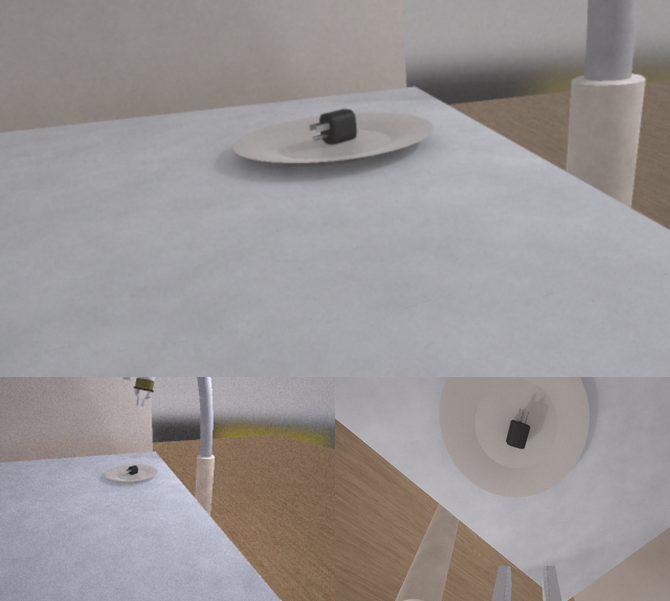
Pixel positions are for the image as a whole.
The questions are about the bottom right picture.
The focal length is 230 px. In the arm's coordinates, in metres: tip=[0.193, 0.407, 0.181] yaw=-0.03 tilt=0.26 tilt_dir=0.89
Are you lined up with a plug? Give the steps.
Plug: pixel (518, 431)
Spot straight below the gripper: (500, 460)
Offset right in the picture: about 0.027 m
Offset up in the picture: about 0.047 m
Picture right, in the arm's axes = (cos(yaw), sin(yaw)) = (cos(-0.03), sin(-0.03)) = (1.000, -0.030)
Picture up, in the arm's axes = (-sin(yaw), cos(yaw)) = (0.030, 1.000)
Move = offset right * picture right + offset up * picture up = 0.027 * (1.000, -0.030) + 0.047 * (0.030, 1.000) = (0.028, 0.046) m
Target = tip + move = (0.193, 0.407) + (0.028, 0.046) = (0.221, 0.453) m
Distance to move = sqrt(0.028^2 + 0.046^2) = 0.054 m
Lined up (within 0.02 m)? 0.054 >= 0.02, so no
